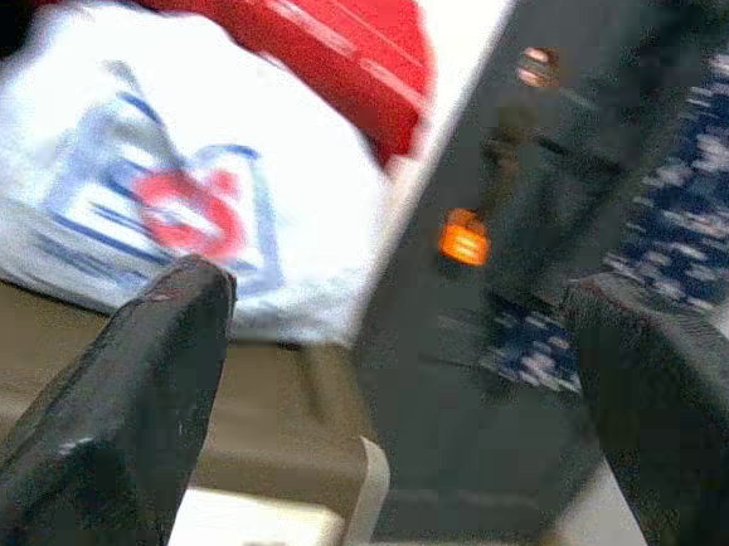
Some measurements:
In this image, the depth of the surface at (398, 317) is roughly 89.9 cm.
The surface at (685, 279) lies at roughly 99.7 cm from the camera.
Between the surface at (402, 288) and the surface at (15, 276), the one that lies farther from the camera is the surface at (402, 288).
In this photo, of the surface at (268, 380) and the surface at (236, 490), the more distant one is the surface at (268, 380).
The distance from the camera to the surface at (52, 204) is 32.3 cm.
